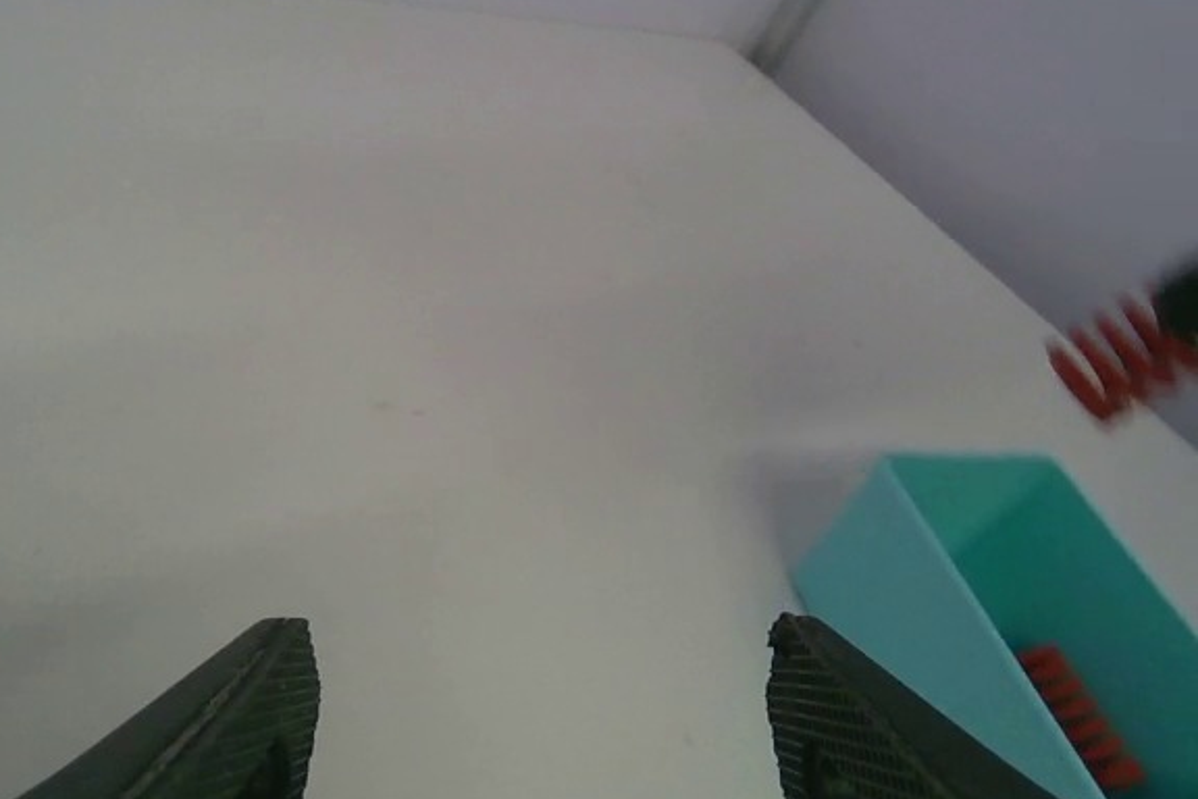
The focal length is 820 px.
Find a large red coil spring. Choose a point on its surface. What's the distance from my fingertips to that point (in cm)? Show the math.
Where the fingertips would meet: at (535, 674), depth: about 9.5 cm
Large red coil spring: at (1136, 361), depth: about 22.4 cm
Forward = object depth - fingertip depth = 22.4 - 9.5 = 12.9 cm
Right of the fingertips: about 16.7 cm
Down from the fingertips: about -4.0 cm
Distance = sqrt(forward^2 + right^2 + down^2) = sqrt(12.9^2 + 16.7^2 + (-4.0)^2) = 21.5 cm
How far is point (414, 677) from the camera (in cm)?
24.5
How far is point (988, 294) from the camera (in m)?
0.613
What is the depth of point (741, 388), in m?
0.408
